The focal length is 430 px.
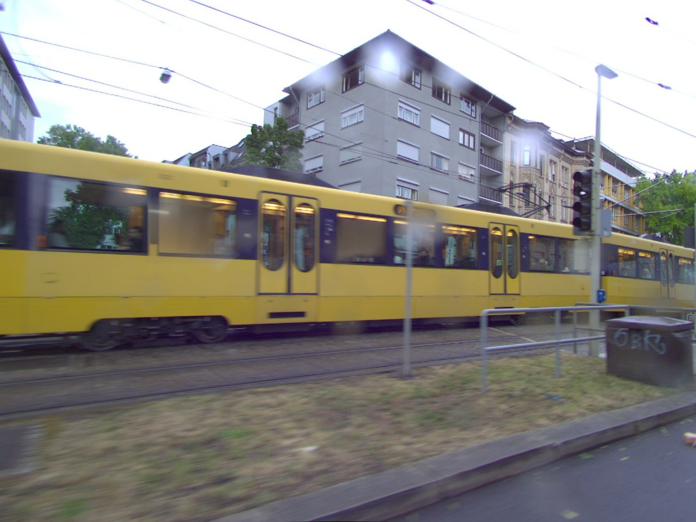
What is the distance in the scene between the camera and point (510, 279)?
13373 millimetres

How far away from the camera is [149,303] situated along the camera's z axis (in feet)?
25.4

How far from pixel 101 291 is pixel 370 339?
587cm

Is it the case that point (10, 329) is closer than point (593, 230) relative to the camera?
Yes

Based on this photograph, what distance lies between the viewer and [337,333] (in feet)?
32.8

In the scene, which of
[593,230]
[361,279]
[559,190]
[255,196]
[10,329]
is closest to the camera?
[10,329]

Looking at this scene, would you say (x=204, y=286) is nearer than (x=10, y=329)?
No

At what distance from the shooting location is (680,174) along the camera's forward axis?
190ft

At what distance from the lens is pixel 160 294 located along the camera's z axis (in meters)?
7.81

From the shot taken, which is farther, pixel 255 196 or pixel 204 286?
pixel 255 196

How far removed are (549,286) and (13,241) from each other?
1443 cm

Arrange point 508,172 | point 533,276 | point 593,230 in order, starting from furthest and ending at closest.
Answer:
point 508,172 > point 533,276 > point 593,230

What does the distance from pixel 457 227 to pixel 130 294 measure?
436 inches

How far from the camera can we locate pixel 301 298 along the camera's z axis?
940 centimetres

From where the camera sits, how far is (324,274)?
9739 millimetres

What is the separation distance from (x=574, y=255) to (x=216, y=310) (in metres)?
6.91

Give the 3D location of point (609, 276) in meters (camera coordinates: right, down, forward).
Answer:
(10.12, 0.58, 16.71)

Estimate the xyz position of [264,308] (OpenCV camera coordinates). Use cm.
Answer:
(-176, 96, 895)

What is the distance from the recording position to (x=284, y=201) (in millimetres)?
9236

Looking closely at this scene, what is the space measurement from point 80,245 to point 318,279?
15.1 feet

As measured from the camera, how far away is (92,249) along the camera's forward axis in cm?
727

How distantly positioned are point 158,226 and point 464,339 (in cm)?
663

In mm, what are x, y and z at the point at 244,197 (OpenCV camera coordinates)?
(-2136, -1259, 8779)
